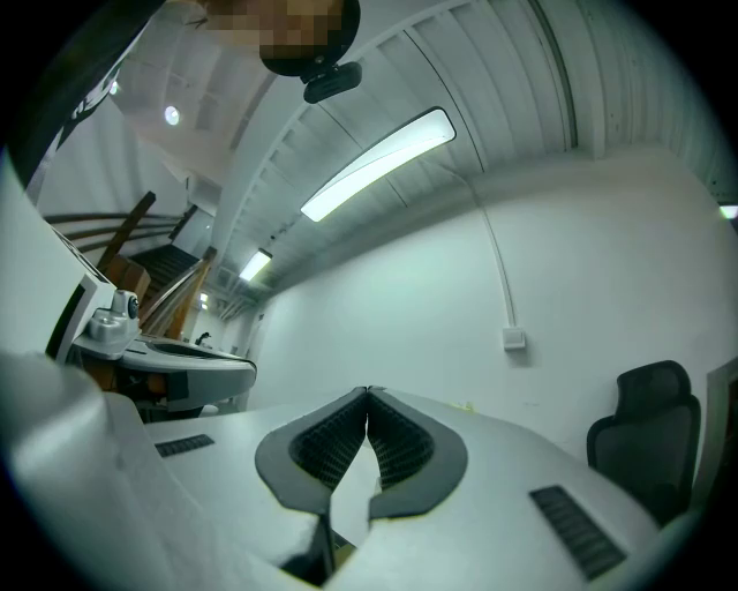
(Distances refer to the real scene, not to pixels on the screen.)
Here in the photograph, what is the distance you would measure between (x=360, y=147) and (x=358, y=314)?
1303mm

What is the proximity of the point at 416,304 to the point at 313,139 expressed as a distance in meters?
1.45

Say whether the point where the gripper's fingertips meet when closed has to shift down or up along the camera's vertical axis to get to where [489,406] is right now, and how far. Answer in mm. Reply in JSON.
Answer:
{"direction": "down", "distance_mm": 414}

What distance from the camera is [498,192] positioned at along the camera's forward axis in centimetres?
96.1

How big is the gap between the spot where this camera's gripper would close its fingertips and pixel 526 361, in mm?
813

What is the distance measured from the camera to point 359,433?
92mm

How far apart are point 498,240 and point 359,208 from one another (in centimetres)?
129.0

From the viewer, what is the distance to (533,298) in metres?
0.62

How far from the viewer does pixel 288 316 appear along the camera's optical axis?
2099mm

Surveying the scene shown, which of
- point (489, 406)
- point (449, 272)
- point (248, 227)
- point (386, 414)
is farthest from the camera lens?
point (248, 227)

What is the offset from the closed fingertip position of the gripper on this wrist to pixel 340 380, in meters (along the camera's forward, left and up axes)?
(1.027, 0.213, -0.553)

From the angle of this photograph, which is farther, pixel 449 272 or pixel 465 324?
pixel 449 272

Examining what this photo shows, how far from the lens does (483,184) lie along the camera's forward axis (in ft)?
3.52

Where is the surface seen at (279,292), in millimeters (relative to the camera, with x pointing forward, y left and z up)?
(2736, 1567, 22)

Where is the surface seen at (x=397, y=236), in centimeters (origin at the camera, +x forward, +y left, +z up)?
(143.9, -21.6, 49.7)

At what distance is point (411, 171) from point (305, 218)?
122.1cm

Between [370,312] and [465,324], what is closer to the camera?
[465,324]

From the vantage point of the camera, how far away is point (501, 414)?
51.3cm

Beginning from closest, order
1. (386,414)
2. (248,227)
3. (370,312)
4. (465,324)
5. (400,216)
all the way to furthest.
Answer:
(386,414) → (465,324) → (370,312) → (400,216) → (248,227)

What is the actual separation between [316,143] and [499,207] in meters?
1.42

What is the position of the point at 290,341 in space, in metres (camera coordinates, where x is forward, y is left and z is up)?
(1.821, 0.929, -0.534)

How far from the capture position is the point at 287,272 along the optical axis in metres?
2.86

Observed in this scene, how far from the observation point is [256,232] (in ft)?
6.58

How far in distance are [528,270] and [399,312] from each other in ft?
2.49

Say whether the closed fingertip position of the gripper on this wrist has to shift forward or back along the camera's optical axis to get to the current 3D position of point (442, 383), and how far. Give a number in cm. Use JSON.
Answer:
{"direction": "forward", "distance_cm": 62.9}

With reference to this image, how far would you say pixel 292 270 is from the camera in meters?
2.78

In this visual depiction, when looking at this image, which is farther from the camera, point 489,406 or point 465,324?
point 465,324
